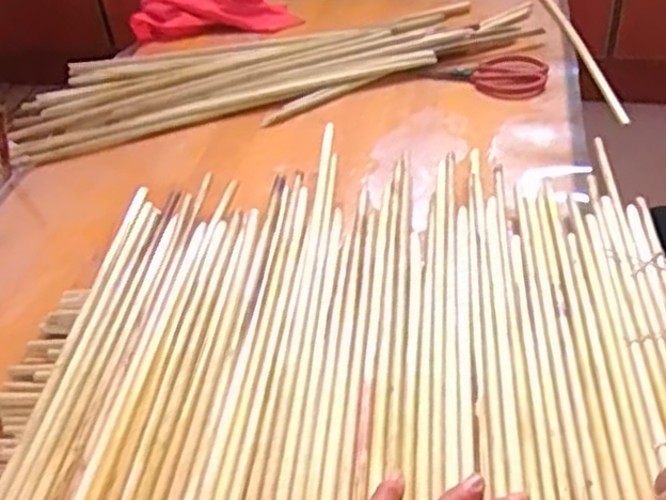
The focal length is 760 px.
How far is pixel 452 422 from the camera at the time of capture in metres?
0.49

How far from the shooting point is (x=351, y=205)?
0.69 metres

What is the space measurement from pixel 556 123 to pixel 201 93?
0.40 meters

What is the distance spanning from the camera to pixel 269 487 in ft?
1.53

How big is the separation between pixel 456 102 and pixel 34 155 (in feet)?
1.54

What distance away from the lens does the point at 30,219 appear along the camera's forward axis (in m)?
0.76

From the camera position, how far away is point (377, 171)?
76.4 centimetres

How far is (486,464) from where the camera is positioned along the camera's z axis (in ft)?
1.52

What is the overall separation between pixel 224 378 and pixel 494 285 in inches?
8.71

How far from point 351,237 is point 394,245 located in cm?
3.7

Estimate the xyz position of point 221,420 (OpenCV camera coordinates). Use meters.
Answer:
(-0.075, 0.115, 0.511)

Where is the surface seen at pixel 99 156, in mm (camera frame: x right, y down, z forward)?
(-258, -103, 839)

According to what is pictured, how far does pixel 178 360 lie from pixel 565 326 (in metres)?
0.28

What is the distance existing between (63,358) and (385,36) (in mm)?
585

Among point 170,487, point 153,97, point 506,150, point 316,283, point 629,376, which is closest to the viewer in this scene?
point 170,487

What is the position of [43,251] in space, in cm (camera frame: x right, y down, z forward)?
(-27.5, 0.2, 71.9)

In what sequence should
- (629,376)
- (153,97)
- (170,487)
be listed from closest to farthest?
(170,487)
(629,376)
(153,97)

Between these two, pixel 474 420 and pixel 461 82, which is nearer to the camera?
pixel 474 420

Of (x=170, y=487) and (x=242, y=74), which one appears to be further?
(x=242, y=74)

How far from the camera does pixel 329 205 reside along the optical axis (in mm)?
685

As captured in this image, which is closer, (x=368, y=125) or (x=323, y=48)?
(x=368, y=125)

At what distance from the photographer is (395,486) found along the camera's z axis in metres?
0.45

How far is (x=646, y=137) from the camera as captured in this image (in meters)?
1.38
